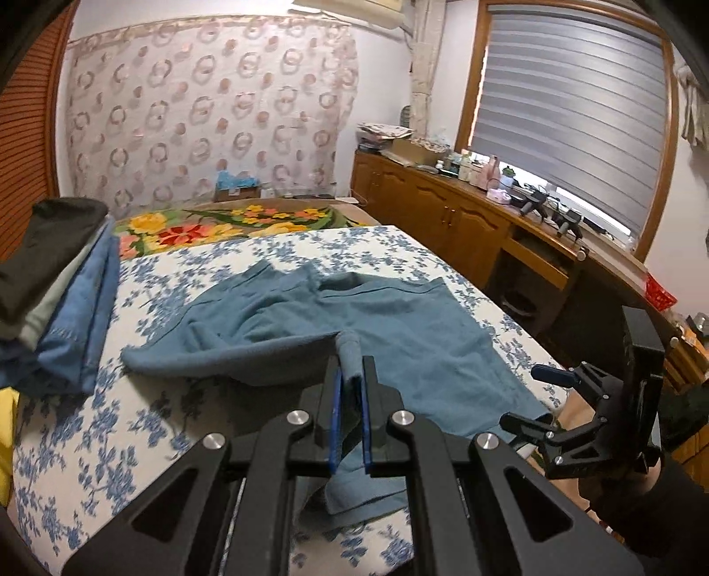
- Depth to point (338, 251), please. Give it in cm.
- 44.6 cm
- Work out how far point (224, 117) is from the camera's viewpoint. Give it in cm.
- 148.0 cm
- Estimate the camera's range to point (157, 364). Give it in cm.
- 18.4 cm
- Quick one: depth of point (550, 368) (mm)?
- 233 mm
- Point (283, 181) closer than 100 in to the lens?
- Yes
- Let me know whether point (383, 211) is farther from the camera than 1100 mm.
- Yes
